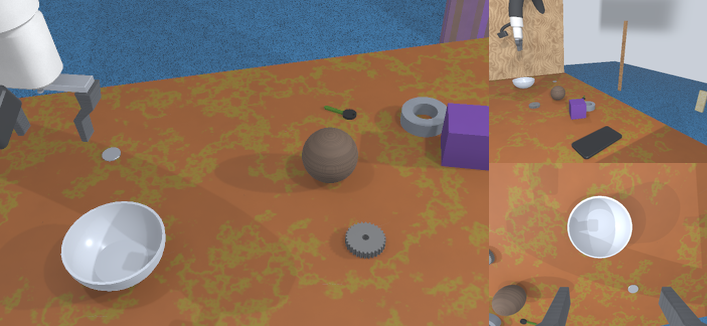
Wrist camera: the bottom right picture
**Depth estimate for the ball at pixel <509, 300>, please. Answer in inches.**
about 11.2 inches

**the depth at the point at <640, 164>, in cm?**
about 22.6 centimetres

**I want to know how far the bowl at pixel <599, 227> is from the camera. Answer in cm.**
about 26.8 centimetres

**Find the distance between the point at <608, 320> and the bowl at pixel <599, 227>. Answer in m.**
about 0.277 metres

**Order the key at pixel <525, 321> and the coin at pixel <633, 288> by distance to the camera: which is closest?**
the coin

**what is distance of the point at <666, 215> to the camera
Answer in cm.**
about 26.0 centimetres

